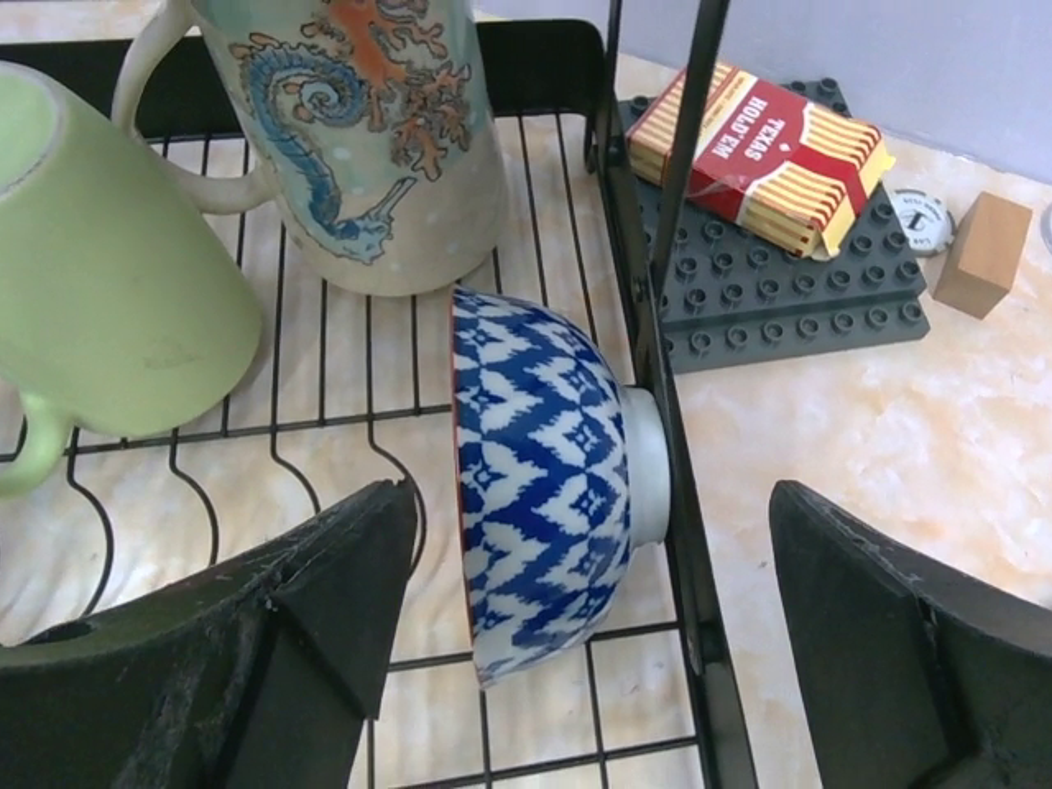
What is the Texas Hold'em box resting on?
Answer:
It is resting on a dark grey studded plate.
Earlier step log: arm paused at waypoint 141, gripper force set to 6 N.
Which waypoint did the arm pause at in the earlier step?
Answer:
The arm paused at waypoint 141.
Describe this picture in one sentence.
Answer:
A gripper reaches toward a black wire dish rack holding crockery, with a few small items on the pale surface beside it.
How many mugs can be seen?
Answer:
Two mugs can be seen.
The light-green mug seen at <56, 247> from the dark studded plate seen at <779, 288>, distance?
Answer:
The distance is about 9.7 inches.
